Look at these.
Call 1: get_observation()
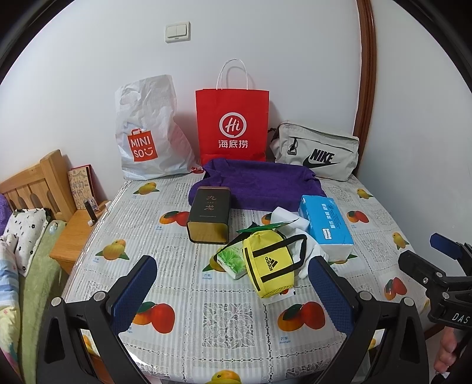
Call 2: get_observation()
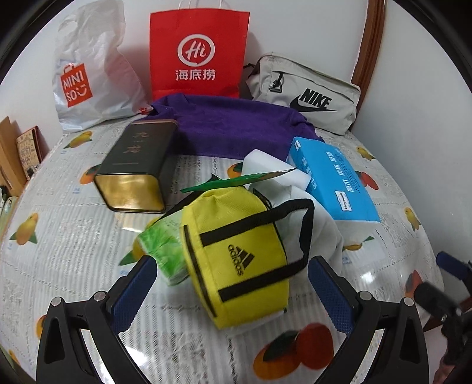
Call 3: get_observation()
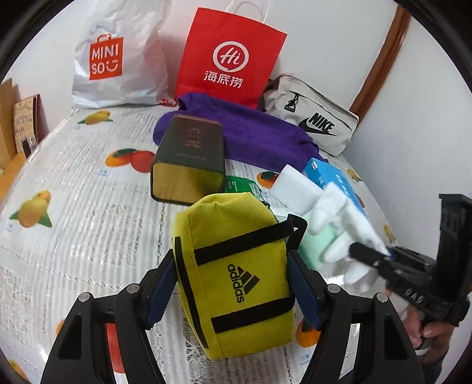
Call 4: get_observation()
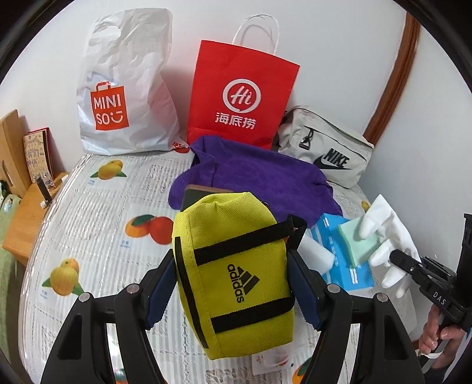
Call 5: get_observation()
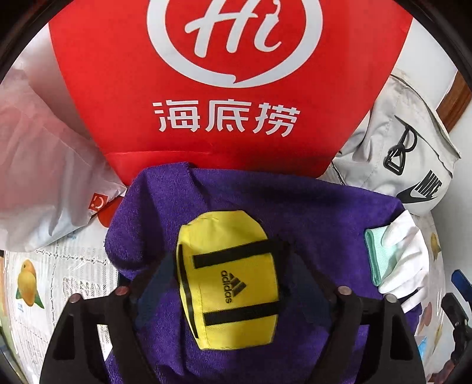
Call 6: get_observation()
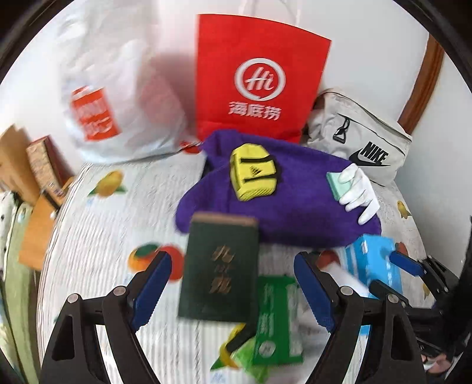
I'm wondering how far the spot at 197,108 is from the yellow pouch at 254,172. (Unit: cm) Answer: 17 cm.
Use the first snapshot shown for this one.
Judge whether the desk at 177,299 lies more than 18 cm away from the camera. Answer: Yes.
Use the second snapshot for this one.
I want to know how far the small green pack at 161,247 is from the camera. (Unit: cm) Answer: 14 cm.
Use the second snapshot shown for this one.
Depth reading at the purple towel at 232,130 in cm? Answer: 34 cm.
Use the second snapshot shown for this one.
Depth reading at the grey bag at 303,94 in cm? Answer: 38 cm.
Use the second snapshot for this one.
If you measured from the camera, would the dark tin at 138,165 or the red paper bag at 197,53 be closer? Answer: The dark tin.
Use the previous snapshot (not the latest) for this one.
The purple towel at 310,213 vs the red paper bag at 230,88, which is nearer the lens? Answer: The red paper bag.
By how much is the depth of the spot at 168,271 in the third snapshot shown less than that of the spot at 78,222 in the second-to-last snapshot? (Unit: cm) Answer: 4 cm.
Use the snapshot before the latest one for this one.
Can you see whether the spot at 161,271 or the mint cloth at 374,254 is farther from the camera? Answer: The mint cloth at 374,254.
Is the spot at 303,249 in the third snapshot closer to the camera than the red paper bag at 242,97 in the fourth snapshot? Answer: Yes.
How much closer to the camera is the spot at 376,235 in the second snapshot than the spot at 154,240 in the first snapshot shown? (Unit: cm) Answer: 15 cm.
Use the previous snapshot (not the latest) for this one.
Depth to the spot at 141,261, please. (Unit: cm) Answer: 12 cm.
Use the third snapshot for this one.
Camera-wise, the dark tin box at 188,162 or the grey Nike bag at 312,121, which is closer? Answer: The dark tin box.
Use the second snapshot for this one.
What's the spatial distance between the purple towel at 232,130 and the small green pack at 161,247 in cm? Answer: 27 cm.
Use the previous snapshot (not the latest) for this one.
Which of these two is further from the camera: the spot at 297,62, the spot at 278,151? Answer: The spot at 278,151.
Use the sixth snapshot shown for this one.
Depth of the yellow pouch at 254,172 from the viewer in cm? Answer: 31 cm.
